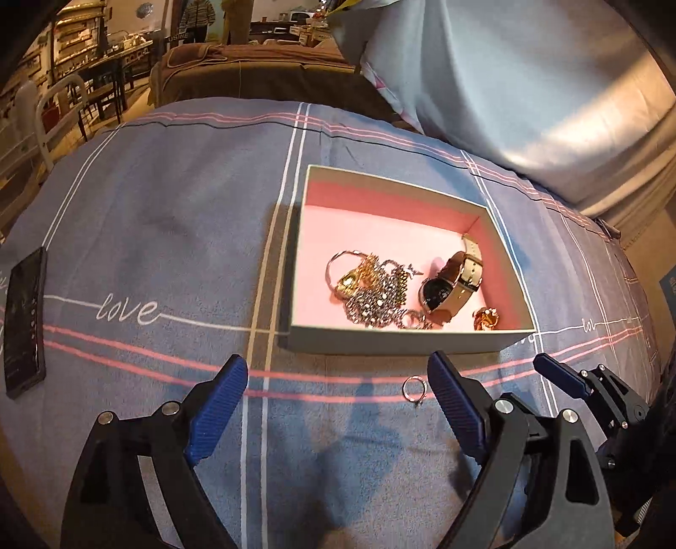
How far is pixel (372, 200) from me, looking through this camera, in centimetres? Digits only. Answer: 24.4
How far is the pink-lined box @ (406, 341) from me, looking through this camera, in centimetres? Digits only. Answer: 16.0
How far is pixel (467, 474) from me, looking through this camera, in centimetres? Digits only. Answer: 14.3
How far is pixel (549, 330) from me, looking through this camera, in centimetres? Digits only. Answer: 25.5
